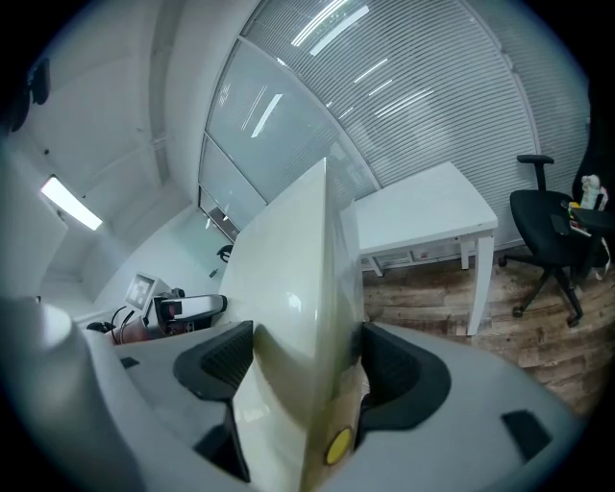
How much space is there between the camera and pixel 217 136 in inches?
47.59

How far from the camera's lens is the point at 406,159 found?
68.4cm

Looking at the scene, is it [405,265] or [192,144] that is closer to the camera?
[405,265]

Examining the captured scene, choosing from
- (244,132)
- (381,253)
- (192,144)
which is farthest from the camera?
(192,144)

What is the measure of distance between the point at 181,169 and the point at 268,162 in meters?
2.287

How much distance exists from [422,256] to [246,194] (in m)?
1.935

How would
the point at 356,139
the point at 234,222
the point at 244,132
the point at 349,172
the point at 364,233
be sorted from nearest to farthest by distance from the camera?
the point at 364,233 < the point at 356,139 < the point at 349,172 < the point at 244,132 < the point at 234,222

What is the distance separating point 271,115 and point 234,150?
0.614 meters

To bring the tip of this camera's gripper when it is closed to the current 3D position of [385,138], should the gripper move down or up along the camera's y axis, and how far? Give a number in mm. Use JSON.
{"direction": "up", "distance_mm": 691}

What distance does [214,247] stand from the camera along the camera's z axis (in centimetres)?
282.4

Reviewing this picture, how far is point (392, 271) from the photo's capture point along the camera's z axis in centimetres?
122.2

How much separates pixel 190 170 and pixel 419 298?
338.3cm

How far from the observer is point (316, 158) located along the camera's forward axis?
3.183 ft

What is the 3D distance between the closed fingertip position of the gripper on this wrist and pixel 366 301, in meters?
1.258

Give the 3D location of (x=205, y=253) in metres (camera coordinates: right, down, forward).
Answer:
(-2.154, 0.110, 2.676)

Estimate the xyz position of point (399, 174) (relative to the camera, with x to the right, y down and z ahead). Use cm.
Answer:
(57.0, -46.1, 76.8)

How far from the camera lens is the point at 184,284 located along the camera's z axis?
2279 millimetres

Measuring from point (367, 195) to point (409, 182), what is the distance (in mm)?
340

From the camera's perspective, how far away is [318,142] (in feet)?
2.894

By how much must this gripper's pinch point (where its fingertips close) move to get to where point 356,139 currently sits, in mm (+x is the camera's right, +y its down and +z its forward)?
(311, -728, 654)

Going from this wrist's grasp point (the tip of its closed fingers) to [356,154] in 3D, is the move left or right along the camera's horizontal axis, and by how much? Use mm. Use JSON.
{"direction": "right", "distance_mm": 318}

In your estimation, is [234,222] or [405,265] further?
[234,222]

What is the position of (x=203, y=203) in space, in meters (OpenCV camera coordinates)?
(-2.269, -0.968, 2.679)

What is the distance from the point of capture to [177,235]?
7.876 feet

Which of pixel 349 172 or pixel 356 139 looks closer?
pixel 356 139

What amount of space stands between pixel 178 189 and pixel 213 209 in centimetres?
108.4

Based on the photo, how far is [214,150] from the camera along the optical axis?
1.367 metres
